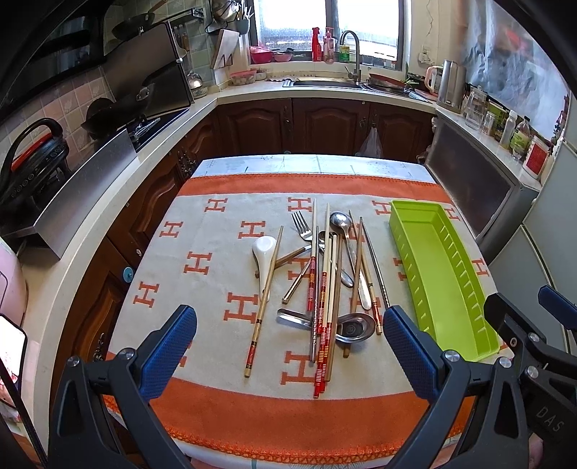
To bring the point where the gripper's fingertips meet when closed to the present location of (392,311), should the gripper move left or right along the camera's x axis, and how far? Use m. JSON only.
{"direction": "right", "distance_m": 0.053}

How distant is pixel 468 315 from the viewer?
25.1 cm

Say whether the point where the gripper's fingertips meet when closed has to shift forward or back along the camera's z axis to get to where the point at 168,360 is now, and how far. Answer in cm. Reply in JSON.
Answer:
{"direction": "back", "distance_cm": 5.5}

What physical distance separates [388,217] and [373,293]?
0.582 ft

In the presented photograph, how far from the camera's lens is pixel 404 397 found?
199 millimetres

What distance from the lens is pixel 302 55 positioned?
1076mm

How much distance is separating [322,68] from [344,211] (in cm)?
128.3

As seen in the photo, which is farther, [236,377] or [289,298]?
[289,298]

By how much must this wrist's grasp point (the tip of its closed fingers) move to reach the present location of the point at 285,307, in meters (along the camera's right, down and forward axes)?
(-0.002, 0.050, 0.166)

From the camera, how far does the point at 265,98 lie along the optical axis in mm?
837

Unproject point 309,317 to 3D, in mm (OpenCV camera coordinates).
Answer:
(29, 94, 278)

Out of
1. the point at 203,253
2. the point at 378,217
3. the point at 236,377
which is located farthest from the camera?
the point at 378,217

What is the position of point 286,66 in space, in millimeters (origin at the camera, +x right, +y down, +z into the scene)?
(-3, -1160, 1102)

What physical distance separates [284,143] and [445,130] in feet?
2.630

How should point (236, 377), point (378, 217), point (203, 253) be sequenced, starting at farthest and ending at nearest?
point (378, 217)
point (203, 253)
point (236, 377)

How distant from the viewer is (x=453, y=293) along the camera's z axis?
28.0 cm

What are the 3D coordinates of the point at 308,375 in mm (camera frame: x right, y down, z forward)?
(26, 156, 234)

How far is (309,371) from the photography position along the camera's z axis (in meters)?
0.237

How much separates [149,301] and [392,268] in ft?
1.301

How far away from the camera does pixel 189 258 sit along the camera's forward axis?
1.175ft

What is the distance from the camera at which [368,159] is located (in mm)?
560

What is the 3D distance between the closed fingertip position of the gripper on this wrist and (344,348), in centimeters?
17.1

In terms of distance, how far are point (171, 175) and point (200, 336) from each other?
0.528m

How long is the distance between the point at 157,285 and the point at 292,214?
0.895 ft

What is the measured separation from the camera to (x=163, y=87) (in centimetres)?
67.0

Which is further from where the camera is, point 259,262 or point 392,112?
point 392,112

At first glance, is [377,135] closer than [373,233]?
No
